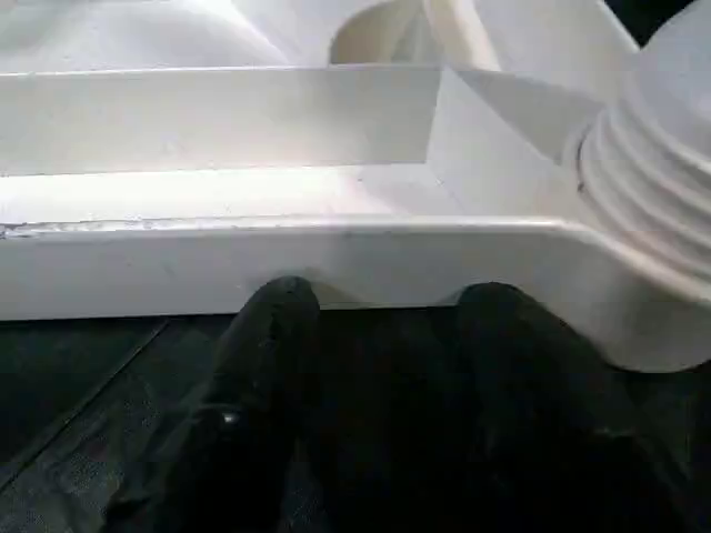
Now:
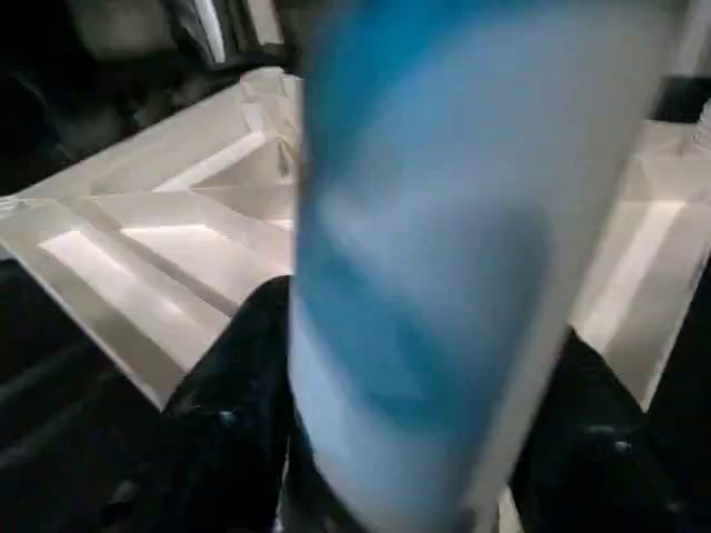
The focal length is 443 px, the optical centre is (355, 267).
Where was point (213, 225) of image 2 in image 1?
out of view
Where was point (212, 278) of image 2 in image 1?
out of view
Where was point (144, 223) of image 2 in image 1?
out of view
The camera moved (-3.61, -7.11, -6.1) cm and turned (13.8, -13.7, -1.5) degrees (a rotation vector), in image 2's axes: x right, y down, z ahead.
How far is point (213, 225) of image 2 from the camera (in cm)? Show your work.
In image 1: out of view, so can't triangulate
Depth by eye ~ 33.9 cm
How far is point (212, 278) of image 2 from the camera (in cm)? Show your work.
In image 1: out of view, so can't triangulate
Depth by eye ~ 30.8 cm
